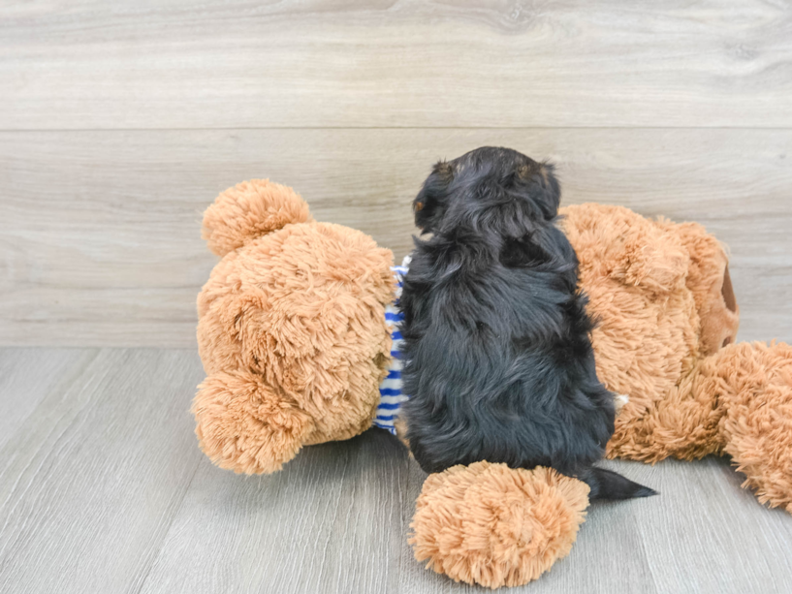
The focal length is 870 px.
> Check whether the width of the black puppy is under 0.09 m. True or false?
False.
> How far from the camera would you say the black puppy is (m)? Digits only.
0.543
